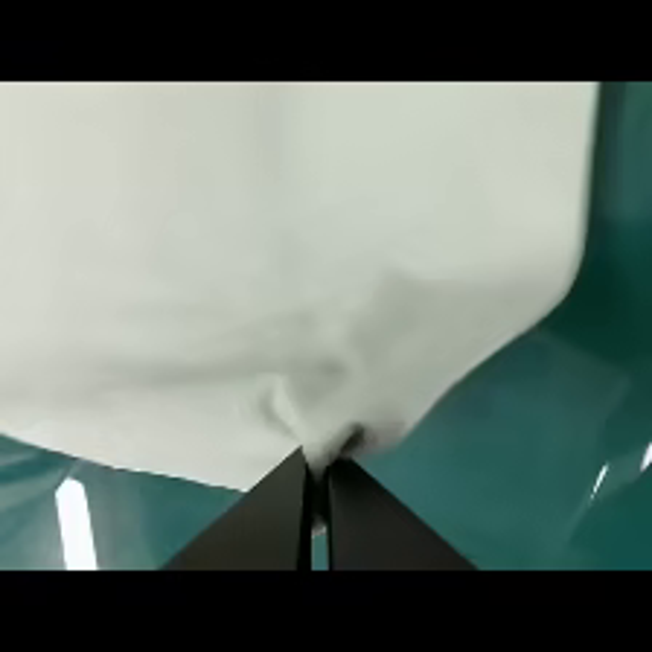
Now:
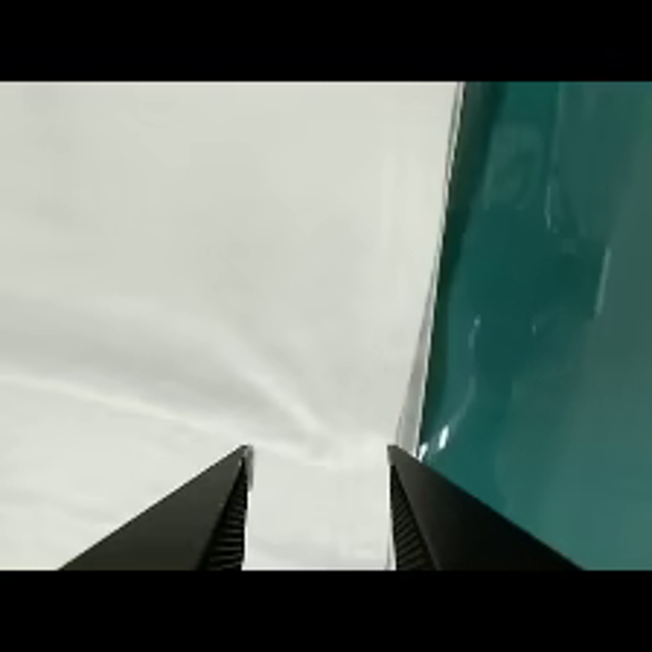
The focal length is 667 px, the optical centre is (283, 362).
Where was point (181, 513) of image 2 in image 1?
on the gripper
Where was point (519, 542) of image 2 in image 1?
on the gripper
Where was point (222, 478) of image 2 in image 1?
on the gripper
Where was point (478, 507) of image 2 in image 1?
on the gripper
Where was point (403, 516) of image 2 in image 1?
on the gripper
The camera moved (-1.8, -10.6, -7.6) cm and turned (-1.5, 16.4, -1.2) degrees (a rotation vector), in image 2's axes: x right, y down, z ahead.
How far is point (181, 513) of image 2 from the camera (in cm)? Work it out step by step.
Same point in image 1: it moves with the camera, so can't triangulate
Depth ≈ 12.6 cm
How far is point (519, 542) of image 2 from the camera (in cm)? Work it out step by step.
Same point in image 1: it moves with the camera, so can't triangulate
Depth ≈ 11.1 cm
